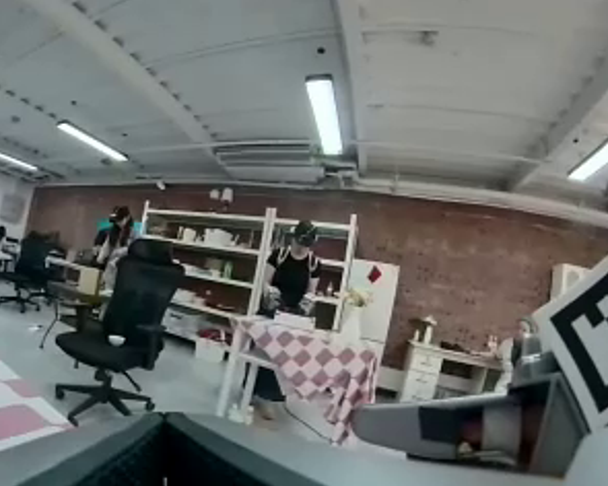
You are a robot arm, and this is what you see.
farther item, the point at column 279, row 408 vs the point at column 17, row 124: the point at column 17, row 124
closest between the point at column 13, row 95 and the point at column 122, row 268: the point at column 122, row 268
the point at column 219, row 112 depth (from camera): 11.2 feet
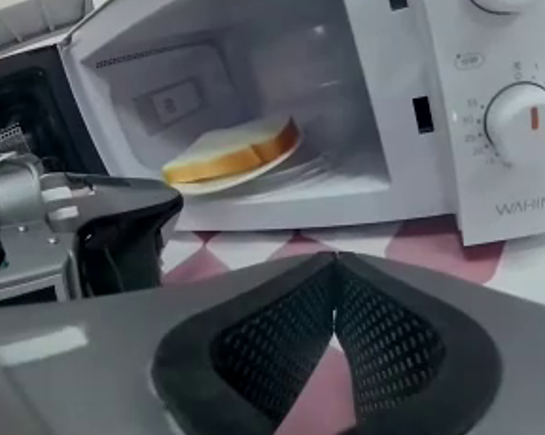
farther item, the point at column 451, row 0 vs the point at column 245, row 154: the point at column 245, row 154
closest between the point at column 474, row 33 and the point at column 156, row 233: the point at column 474, row 33
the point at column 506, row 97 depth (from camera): 0.3 feet
